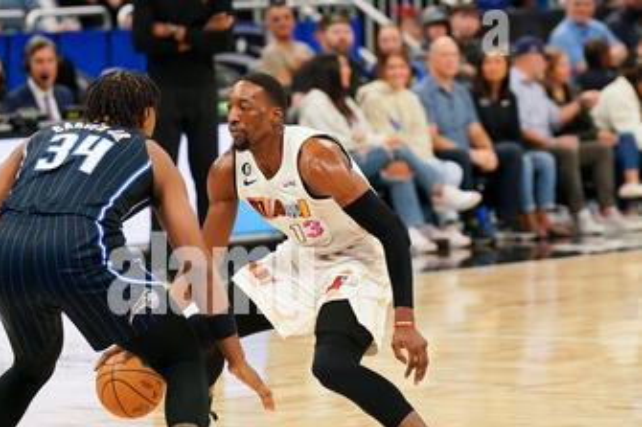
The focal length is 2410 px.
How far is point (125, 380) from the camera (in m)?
8.836
